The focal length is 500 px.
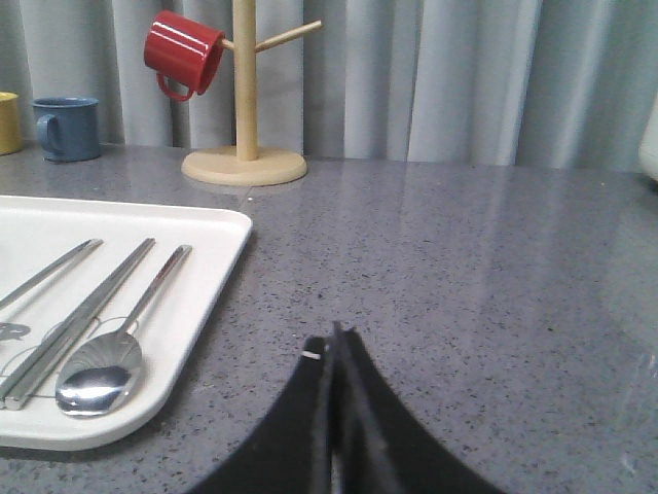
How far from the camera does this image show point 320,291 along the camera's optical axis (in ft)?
1.127

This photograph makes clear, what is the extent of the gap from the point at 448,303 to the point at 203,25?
0.482 meters

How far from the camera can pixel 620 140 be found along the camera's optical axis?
0.680m

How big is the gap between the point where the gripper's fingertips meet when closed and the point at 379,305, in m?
0.217

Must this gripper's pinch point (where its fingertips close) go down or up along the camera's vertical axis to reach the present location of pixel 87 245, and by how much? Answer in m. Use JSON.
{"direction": "up", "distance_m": 0.024}

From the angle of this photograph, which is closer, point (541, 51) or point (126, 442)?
point (126, 442)

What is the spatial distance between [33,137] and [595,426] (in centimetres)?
75.3

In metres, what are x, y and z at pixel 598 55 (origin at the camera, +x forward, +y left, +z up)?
(0.627, -0.335, 0.221)

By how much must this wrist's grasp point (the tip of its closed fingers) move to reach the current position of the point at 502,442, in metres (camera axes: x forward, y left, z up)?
(0.109, -0.075, -0.059)

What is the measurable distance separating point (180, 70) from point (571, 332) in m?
0.474

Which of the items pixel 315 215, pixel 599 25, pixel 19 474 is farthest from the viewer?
pixel 599 25

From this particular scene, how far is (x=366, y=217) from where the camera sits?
0.481 metres

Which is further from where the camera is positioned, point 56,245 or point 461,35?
point 461,35

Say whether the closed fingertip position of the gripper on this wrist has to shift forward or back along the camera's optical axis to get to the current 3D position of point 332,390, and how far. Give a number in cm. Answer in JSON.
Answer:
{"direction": "back", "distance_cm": 2.7}

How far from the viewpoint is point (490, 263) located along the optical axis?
0.397 metres

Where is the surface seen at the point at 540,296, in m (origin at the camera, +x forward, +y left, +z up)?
(0.350, -0.147, -0.042)

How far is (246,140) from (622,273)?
409 mm

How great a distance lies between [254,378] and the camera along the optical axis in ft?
0.846

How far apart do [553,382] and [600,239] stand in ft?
0.785

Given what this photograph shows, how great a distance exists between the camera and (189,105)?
2.254 ft

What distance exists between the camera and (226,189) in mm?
546

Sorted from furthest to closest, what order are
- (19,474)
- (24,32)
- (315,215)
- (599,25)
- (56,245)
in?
(24,32), (599,25), (315,215), (56,245), (19,474)

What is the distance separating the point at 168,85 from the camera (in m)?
0.652

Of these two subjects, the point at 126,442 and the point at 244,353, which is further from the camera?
the point at 244,353

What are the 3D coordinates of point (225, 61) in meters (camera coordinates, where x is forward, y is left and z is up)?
(0.661, 0.130, 0.226)

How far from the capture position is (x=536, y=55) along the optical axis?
2.119 feet

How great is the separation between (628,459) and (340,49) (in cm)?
56.3
